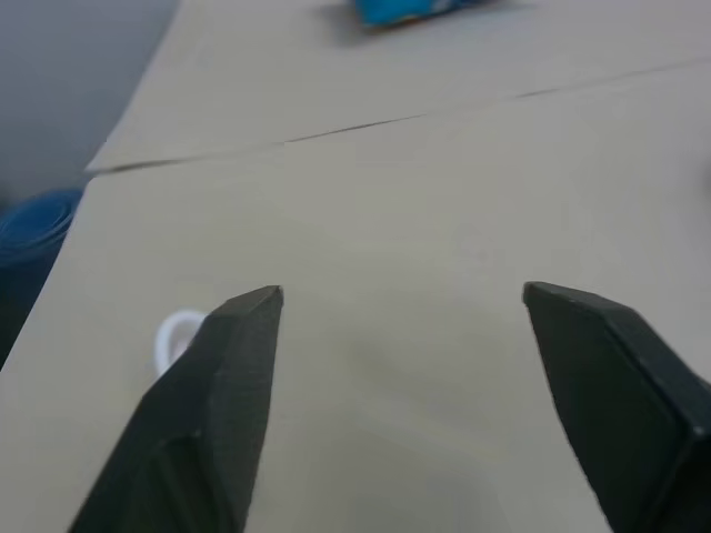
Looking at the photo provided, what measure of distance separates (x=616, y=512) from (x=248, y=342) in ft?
0.21

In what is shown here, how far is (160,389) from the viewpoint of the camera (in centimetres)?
6.1

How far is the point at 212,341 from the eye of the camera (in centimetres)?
6.9

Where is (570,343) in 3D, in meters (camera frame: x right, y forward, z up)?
(0.040, 0.080, -0.014)

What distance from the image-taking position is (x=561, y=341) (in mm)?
84

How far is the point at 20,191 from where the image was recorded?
0.89 meters

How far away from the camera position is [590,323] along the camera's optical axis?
0.07 meters

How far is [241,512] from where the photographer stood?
2.66 inches

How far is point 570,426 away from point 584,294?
25 mm

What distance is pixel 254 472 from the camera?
2.93 inches

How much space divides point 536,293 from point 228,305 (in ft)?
0.21

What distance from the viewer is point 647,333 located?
0.220 ft

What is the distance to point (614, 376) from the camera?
0.07 m

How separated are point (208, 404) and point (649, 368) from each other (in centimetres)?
6.1

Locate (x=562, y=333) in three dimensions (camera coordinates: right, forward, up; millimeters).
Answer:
(40, 84, -12)

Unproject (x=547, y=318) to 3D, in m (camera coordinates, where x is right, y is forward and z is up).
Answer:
(0.040, 0.091, -0.010)
